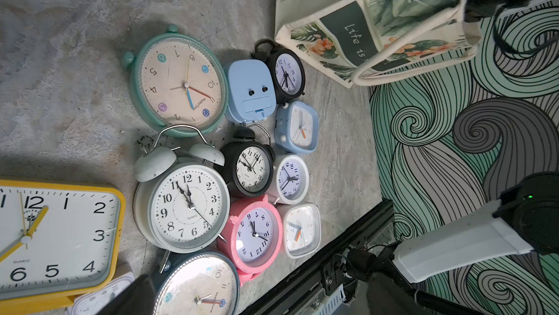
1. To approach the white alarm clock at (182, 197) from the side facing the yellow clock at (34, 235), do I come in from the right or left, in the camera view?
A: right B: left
B: left
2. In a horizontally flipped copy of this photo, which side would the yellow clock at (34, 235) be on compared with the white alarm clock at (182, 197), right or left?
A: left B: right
B: right
